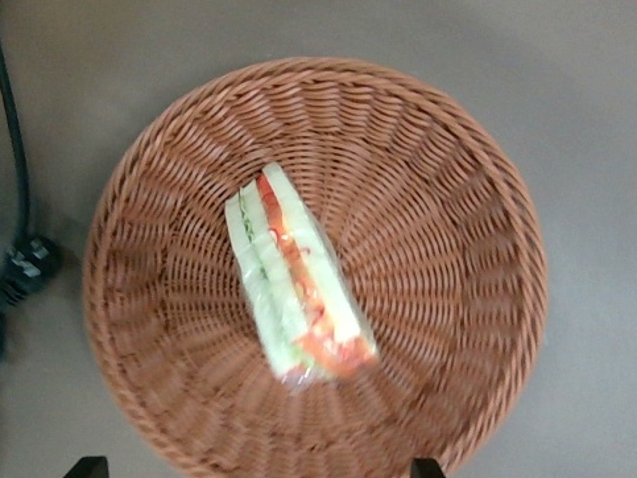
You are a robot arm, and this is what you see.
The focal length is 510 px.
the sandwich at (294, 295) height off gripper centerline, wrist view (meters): up 0.038
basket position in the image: (445, 177)
